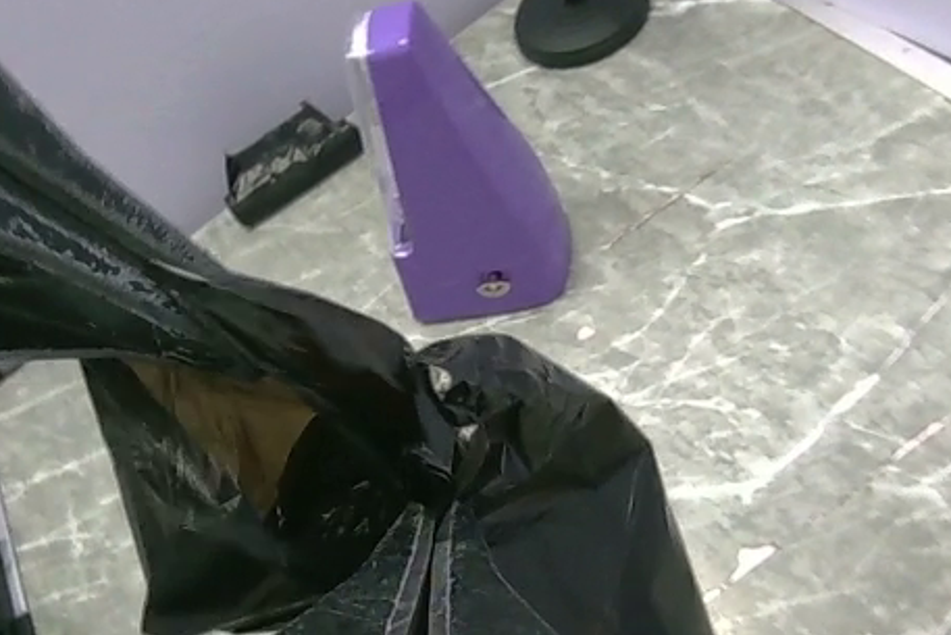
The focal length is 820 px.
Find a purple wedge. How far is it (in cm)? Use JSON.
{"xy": [454, 173], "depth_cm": 46.0}
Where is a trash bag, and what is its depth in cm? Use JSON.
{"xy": [558, 488], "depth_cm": 16.4}
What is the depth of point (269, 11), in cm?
65.1
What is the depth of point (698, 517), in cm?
45.0
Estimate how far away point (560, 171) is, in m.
0.596
